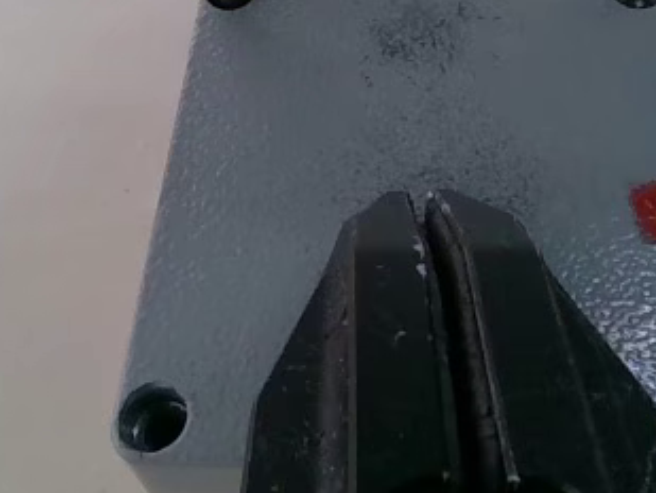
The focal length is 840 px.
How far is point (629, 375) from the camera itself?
7.1 cm

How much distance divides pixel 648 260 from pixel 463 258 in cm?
3.0

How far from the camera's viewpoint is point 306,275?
104mm

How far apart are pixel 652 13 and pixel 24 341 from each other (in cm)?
12.2

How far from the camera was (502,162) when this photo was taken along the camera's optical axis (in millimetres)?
108

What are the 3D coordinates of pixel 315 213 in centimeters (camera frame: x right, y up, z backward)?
(-0.2, 0.4, -10.7)

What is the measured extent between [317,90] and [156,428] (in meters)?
0.050

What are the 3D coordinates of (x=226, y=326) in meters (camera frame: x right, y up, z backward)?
(-0.012, -0.009, -0.101)

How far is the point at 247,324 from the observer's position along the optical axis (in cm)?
10.1

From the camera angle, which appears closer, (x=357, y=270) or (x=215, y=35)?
(x=357, y=270)

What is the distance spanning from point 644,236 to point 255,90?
56mm

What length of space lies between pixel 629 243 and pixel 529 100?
0.024 m

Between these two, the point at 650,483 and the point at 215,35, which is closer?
the point at 650,483

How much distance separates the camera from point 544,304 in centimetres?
7.6

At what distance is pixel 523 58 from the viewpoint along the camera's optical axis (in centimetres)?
11.6

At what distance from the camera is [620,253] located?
0.331ft

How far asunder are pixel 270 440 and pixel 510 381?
0.74 inches

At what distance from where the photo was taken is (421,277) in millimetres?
82

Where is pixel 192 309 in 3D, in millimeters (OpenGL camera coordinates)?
(-16, -7, -102)

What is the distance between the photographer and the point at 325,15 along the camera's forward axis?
4.85 inches
